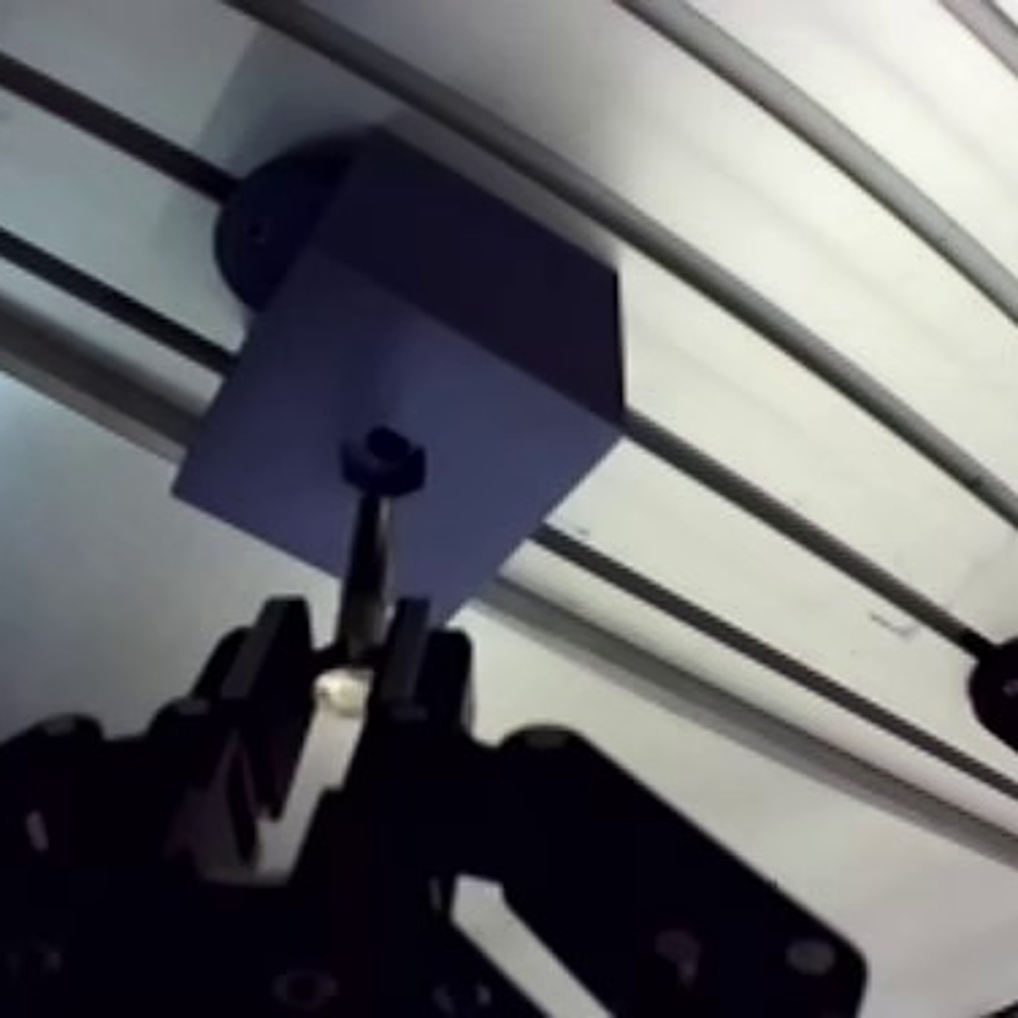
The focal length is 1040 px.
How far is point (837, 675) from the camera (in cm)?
36.6
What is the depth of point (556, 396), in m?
0.208
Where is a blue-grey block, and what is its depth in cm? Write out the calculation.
Pixel: (437, 334)
Opposite edges: (263, 306), (590, 470)
Span in pixels = sqrt((590 - 263)^2 + (470 - 306)^2) = 366 px
Actual span: about 7.5 cm
Depth = focal length * actual span / span in pixels = 1040 * 7.5 / 366 = 21.3 cm
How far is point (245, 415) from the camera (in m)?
0.212
